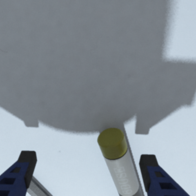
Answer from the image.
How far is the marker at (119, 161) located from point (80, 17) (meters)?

My estimate is 0.083 meters.

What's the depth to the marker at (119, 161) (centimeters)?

Its depth is about 12.0 centimeters.

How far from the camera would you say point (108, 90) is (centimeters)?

11.3 centimeters or so.

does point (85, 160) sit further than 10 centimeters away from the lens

Yes.

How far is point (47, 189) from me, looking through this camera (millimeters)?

Around 165 millimeters.

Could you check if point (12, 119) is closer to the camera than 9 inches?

Yes.

